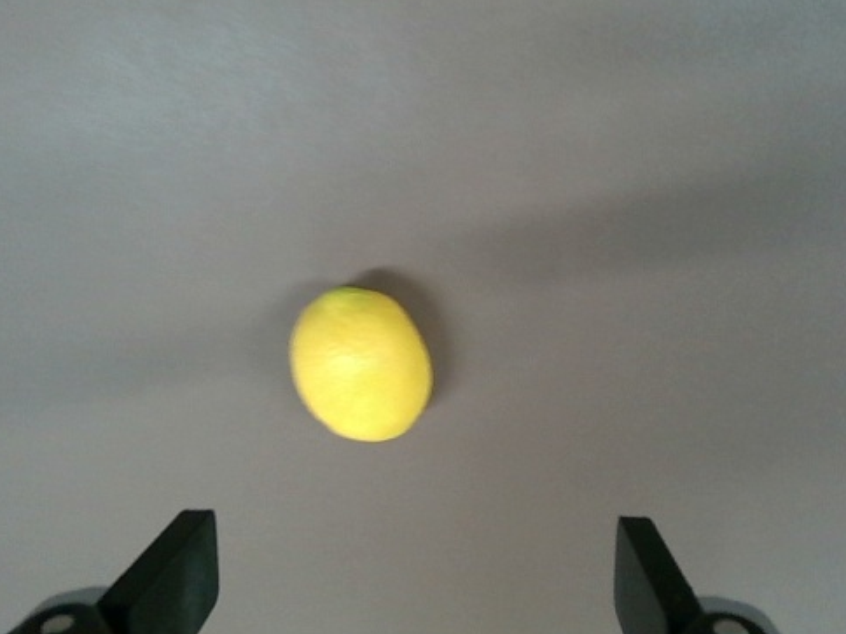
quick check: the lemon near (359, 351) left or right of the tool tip left
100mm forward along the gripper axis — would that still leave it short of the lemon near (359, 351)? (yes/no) yes
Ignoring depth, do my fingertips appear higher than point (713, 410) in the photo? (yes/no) no
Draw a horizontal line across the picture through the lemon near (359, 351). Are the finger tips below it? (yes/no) yes
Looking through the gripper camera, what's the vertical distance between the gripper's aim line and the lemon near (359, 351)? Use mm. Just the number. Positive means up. +19
